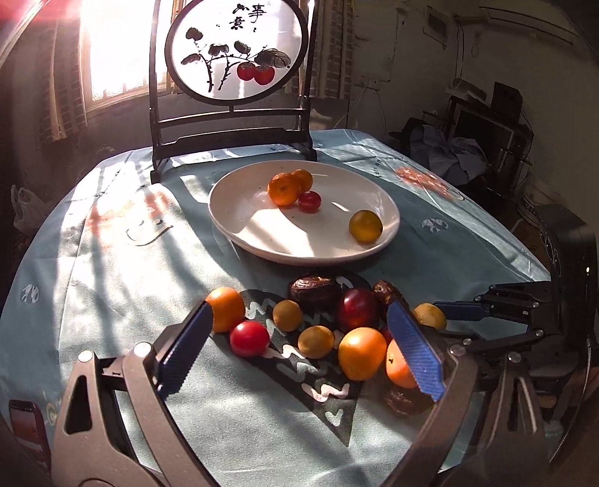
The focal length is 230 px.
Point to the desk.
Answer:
(94, 262)

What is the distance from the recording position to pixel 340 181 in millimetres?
385

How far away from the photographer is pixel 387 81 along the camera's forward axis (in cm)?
107.8

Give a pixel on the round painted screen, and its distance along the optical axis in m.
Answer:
(236, 53), 0.348 m

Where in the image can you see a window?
(112, 56)

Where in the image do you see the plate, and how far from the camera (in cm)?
(225,210), 29.2 cm

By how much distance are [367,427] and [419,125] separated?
130.5cm

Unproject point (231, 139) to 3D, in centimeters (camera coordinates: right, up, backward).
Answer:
(-15.1, 22.0, -46.5)

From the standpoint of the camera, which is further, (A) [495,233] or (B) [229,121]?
(B) [229,121]

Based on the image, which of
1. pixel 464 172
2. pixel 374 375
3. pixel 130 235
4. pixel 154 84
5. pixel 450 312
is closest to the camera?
pixel 374 375

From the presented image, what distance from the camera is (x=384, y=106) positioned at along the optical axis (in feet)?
3.84

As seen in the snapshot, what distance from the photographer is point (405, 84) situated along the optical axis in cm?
110.0

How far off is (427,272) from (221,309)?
0.23 metres

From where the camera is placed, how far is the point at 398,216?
277 mm

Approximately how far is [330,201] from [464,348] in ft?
0.99

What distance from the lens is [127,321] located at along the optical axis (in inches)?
6.38

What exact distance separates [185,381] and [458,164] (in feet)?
4.03

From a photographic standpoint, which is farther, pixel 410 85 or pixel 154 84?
pixel 410 85

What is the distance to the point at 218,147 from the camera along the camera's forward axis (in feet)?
1.52

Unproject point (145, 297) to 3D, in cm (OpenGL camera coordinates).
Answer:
(-15.4, -6.0, -18.7)

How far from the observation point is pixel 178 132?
87.9 cm
